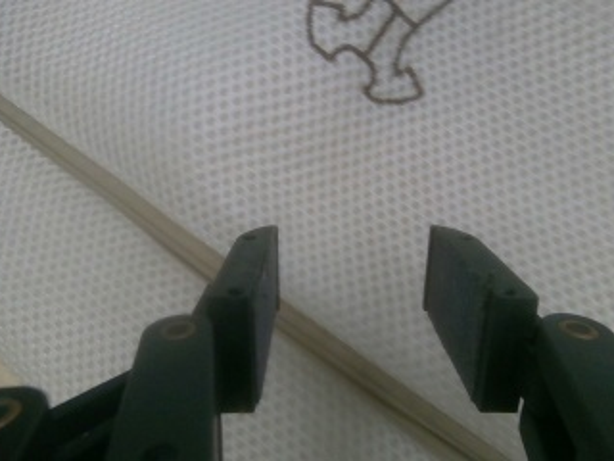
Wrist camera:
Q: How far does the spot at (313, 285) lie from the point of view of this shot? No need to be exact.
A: 14cm
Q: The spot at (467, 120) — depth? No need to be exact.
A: 15cm
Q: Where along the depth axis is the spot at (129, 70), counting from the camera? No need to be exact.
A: 16cm
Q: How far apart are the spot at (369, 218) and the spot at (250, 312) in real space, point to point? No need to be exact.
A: 8cm
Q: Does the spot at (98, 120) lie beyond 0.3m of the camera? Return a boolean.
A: false
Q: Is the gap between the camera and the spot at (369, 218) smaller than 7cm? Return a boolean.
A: false
